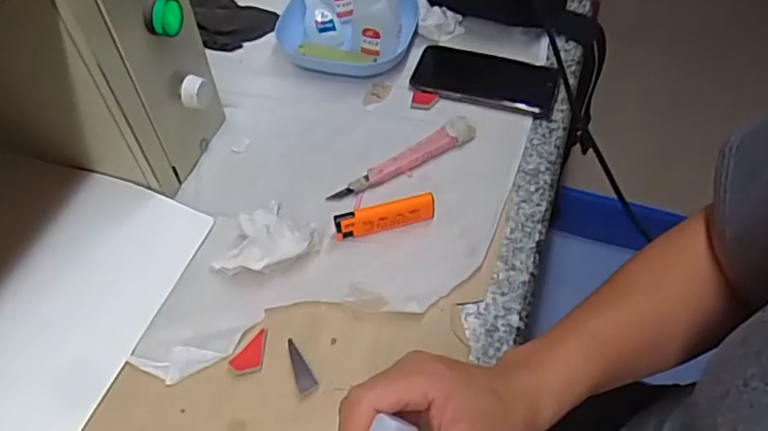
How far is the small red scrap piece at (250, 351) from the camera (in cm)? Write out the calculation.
Opposite edges: (266, 330), (229, 367)
Physical size ≈ 3.7 cm
Size in the image = √((266 − 229)² + (367 − 330)²) = 52 px
Focal length ≈ 600 px
Depth = focal length × physical size / size in the image = 600 × 3.7 / 52 = 42.7 cm
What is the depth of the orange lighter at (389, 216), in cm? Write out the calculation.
Opposite edges: (335, 228), (434, 204)
Physical size ≈ 8.1 cm
Size in the image = √((434 − 335)² + (228 − 204)²) = 102 px
Depth = focal length × physical size / size in the image = 600 × 8.1 / 102 = 47.6 cm
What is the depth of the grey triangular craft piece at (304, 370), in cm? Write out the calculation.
Opposite edges: (287, 339), (313, 391)
Physical size ≈ 4.0 cm
Size in the image = √((313 − 287)² + (391 − 339)²) = 58 px
Depth = focal length × physical size / size in the image = 600 × 4.0 / 58 = 41.4 cm
